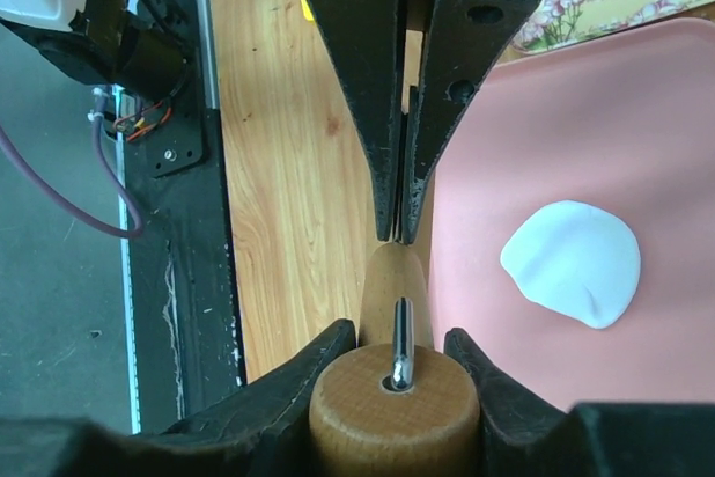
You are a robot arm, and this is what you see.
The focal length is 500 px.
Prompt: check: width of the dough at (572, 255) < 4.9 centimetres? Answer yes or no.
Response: No

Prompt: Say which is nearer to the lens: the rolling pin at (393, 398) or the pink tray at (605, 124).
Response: rolling pin

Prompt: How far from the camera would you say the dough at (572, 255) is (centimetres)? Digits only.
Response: 33.1

